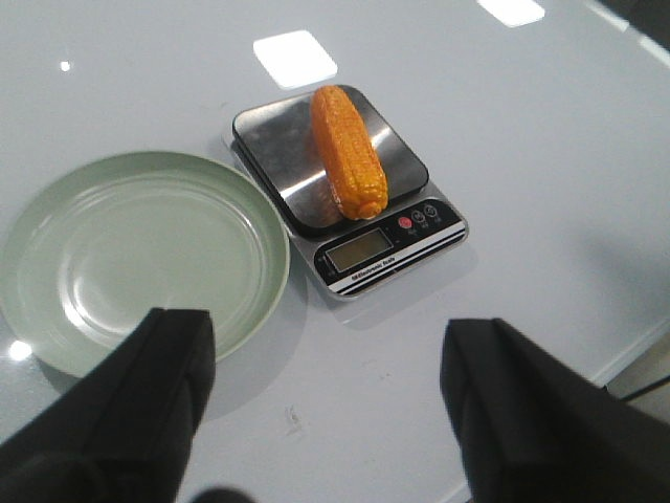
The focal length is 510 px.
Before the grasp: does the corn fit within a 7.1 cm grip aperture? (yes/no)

Yes

